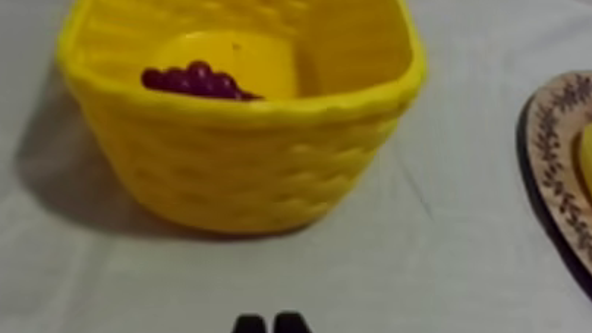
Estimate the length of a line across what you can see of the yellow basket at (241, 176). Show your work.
Actual size ≈ 17.3 cm
Opposite edges: (63, 77), (424, 77)
Size in the image = 424 - 63 = 361 px
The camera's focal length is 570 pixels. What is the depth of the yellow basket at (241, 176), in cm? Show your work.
Distance = focal length * actual size / size in the image = 570 * 17.3 / 361 = 27.3 cm
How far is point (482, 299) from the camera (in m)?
0.315
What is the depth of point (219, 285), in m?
0.310
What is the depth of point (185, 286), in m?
0.307
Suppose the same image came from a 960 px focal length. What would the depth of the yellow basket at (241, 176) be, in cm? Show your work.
Distance = focal length * actual size / size in the image = 960 * 17.3 / 361 = 46.0 cm
